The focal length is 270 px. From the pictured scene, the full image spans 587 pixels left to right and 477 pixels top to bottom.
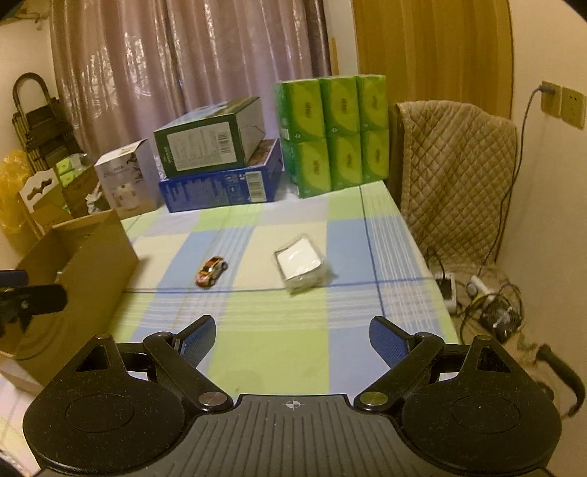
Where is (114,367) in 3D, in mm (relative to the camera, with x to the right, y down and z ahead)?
(-50, 32, 60)

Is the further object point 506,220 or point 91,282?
point 506,220

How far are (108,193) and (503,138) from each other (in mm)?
1137

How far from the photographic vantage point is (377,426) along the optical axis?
4.7 cm

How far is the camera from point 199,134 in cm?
52.4

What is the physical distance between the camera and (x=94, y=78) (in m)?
1.173

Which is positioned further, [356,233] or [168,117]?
[168,117]

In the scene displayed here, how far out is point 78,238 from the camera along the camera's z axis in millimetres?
455

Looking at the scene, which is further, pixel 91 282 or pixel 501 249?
pixel 501 249

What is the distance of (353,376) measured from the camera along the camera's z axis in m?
0.282

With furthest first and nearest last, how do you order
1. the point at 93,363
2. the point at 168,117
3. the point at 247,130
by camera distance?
1. the point at 168,117
2. the point at 247,130
3. the point at 93,363

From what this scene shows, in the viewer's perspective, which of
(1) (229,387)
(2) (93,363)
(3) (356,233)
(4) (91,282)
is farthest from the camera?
(3) (356,233)

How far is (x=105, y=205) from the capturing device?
1120 mm

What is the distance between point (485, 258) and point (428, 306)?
0.649 m

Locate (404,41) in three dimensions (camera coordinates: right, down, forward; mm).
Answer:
(285, -545, 503)

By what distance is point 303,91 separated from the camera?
0.480 metres

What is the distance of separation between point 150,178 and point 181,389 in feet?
2.408

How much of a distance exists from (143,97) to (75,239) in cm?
135.0

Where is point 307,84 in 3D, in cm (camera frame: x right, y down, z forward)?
(2.7, -33.8, 47.2)

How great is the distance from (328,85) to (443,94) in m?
0.367

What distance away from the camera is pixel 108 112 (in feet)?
4.418

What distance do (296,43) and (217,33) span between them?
1.467 feet

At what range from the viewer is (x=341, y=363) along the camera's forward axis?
0.977 feet
